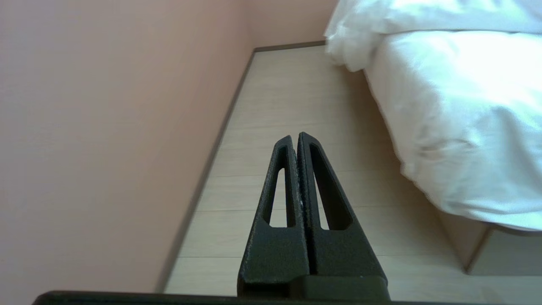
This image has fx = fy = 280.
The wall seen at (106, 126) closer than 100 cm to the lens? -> yes
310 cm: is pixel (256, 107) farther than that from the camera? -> no
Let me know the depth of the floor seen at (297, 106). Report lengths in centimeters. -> 161.6 cm
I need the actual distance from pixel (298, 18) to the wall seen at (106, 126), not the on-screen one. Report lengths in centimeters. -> 219.9 cm
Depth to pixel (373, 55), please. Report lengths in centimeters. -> 86.9 cm
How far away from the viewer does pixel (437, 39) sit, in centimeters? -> 62.4 cm
